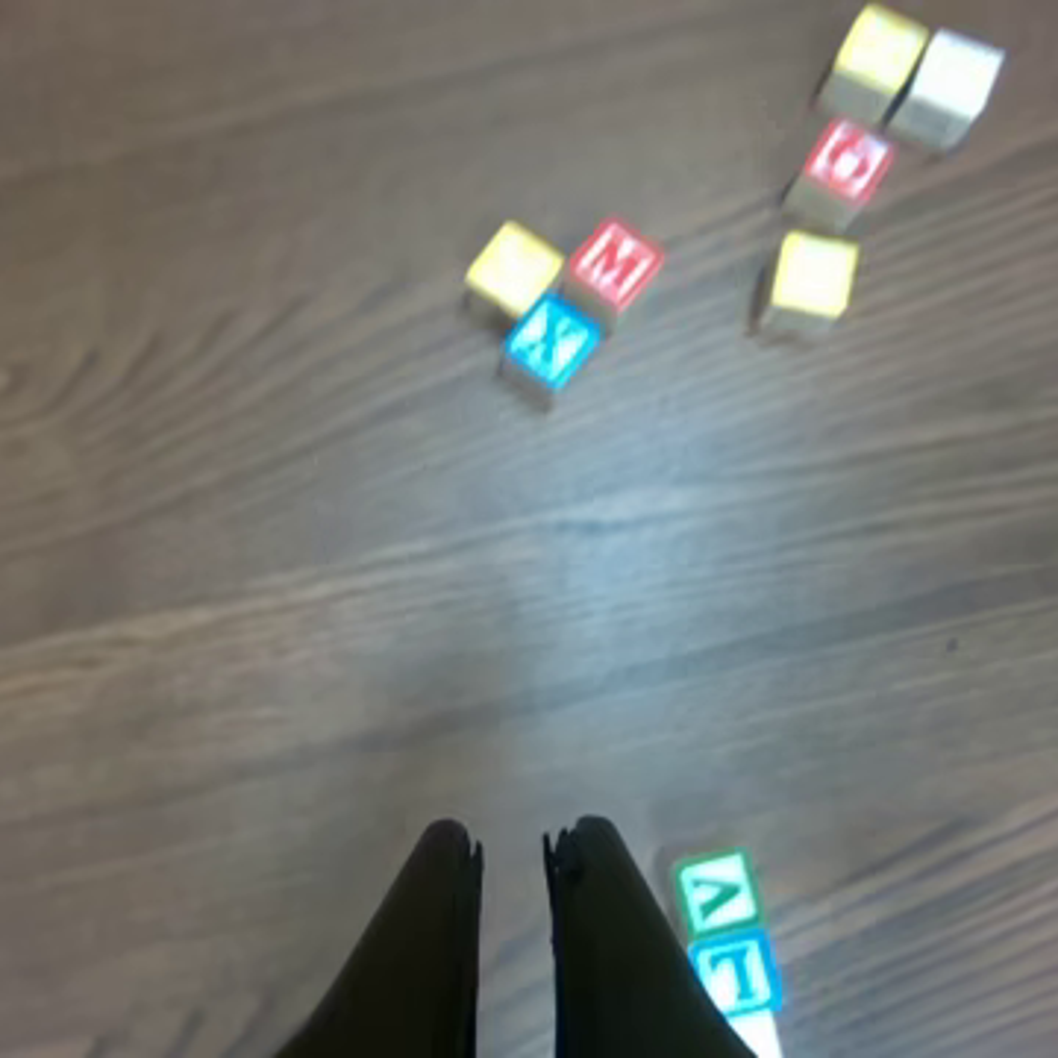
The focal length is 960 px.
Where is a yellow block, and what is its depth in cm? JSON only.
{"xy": [515, 268], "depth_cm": 39.4}
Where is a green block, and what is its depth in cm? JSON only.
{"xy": [718, 894], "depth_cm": 35.8}
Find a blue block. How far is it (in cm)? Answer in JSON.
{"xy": [553, 339], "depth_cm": 38.9}
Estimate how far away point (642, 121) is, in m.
0.44
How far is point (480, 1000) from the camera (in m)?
0.38
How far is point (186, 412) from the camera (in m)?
0.42
